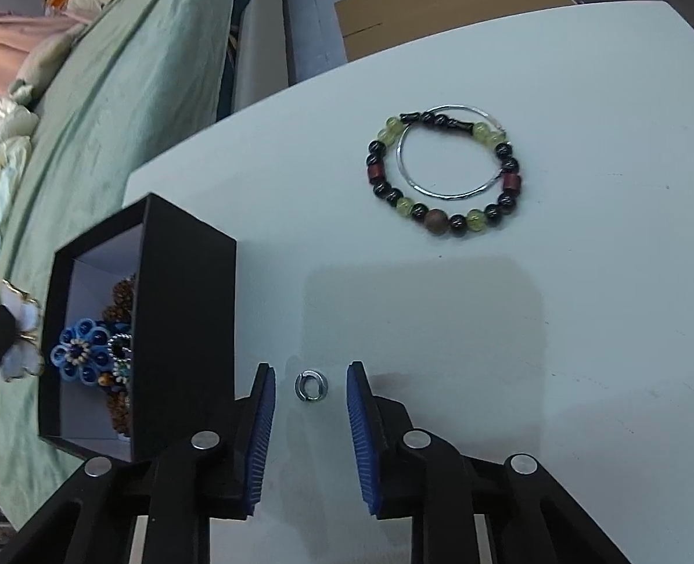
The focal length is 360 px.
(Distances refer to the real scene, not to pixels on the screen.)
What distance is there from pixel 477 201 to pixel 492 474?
103mm

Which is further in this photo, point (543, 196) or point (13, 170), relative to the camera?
point (13, 170)

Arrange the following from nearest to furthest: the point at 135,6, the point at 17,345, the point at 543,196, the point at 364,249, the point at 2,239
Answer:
the point at 17,345 → the point at 543,196 → the point at 364,249 → the point at 2,239 → the point at 135,6

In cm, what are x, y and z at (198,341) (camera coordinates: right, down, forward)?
(-6.3, 2.5, 14.1)

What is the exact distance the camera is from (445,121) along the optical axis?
14.6cm

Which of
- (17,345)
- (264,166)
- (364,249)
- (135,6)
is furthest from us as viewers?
(135,6)

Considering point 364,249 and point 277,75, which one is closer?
point 364,249

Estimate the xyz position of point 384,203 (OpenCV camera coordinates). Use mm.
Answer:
(17, -35, 154)

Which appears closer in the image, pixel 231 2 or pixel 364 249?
pixel 364 249

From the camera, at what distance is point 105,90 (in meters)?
0.405

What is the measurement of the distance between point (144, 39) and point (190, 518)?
64.4 cm

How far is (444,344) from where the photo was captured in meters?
0.128

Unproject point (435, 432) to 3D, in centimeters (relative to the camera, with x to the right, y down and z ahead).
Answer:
(3.4, 5.5, 12.0)

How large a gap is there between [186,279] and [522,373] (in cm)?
13.9

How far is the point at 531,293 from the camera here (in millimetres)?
120

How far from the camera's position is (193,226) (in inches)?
6.00

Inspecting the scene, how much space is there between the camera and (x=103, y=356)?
157 millimetres

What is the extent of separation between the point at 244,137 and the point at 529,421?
214 mm

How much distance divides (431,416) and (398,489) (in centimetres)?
5.8

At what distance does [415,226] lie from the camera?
146 millimetres

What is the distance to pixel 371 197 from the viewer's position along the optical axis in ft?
0.516

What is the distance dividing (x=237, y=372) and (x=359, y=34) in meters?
1.022

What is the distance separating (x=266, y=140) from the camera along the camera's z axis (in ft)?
0.642
